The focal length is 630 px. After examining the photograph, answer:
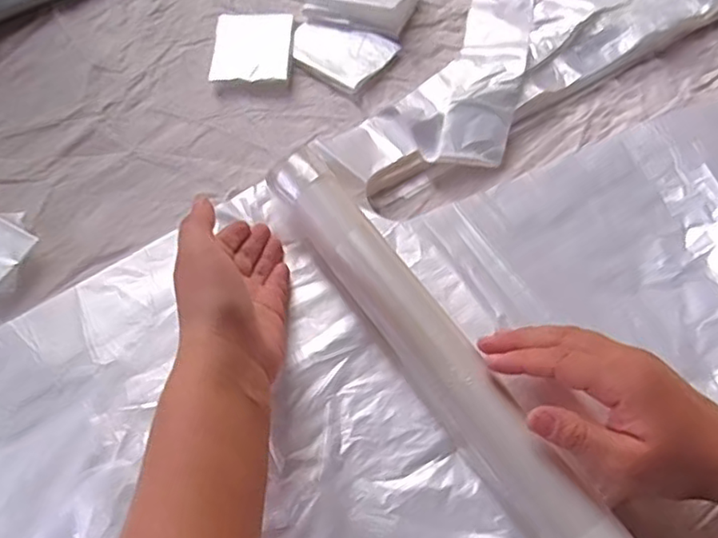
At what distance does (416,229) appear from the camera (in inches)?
17.65

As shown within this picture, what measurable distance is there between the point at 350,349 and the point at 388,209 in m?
0.119

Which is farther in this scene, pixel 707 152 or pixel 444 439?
pixel 707 152

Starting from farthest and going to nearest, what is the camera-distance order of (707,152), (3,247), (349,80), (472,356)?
(349,80)
(707,152)
(3,247)
(472,356)

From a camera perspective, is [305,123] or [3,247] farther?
[305,123]

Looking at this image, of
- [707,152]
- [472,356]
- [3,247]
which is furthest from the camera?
[707,152]

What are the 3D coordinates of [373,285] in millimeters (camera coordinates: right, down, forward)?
(9, 12, 396)

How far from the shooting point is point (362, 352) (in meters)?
0.407

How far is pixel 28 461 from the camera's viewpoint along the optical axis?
362 mm

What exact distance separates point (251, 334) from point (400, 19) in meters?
0.340

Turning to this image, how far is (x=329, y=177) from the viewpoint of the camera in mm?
432

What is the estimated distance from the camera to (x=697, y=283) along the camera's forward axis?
43.0cm

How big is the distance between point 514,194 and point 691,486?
0.228 metres

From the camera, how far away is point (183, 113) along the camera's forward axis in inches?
19.99

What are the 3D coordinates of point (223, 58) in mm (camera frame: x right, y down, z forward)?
(-111, -169, 526)

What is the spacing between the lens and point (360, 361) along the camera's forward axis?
0.403 meters

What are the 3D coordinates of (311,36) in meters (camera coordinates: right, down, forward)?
(-0.041, -0.193, 0.548)

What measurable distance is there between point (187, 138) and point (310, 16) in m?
0.157

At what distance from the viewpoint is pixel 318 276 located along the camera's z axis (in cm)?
43.0

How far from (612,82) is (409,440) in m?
0.343

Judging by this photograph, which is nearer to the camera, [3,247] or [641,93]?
[3,247]

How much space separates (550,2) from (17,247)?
18.50 inches

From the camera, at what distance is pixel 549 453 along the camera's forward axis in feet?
1.130
